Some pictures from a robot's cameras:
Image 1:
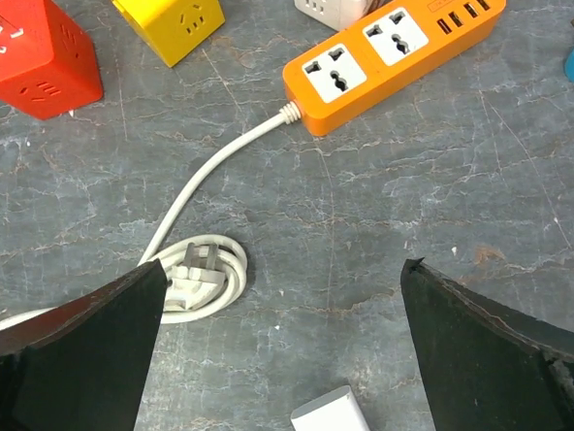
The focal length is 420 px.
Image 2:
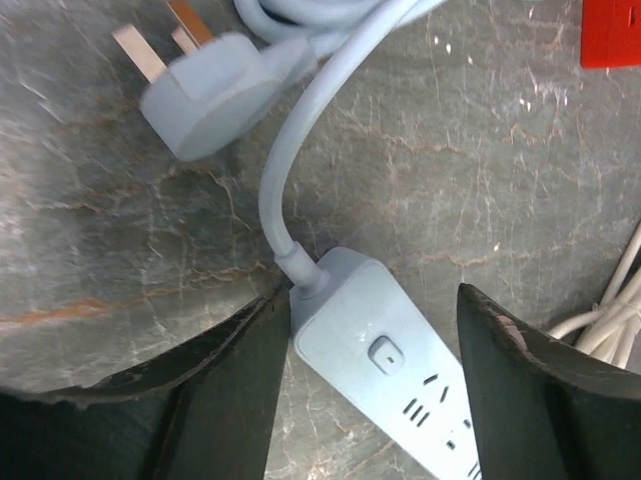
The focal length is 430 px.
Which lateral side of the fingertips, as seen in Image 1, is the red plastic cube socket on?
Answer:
left
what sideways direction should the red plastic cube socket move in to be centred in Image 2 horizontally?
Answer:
left
